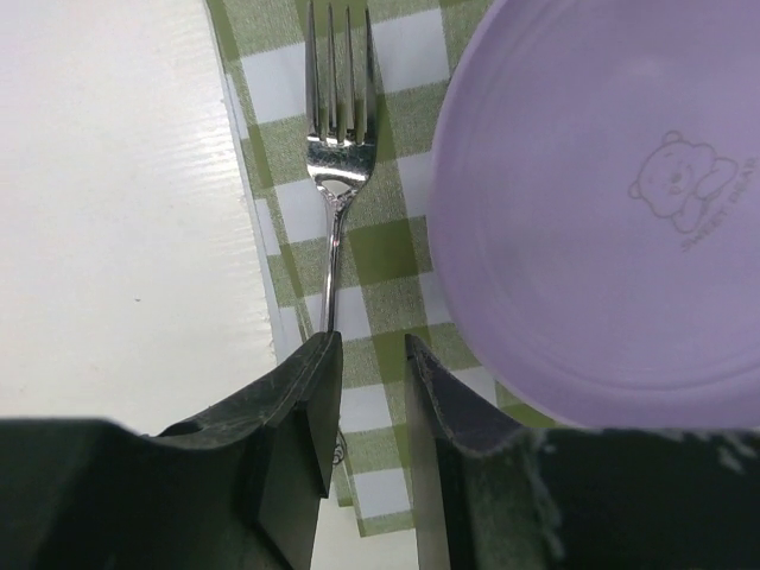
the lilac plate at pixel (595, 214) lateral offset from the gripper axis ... 9 cm right.
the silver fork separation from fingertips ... 7 cm.
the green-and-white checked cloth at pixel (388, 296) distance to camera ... 20 cm.
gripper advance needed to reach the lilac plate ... 6 cm.
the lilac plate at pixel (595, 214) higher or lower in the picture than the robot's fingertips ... Higher.
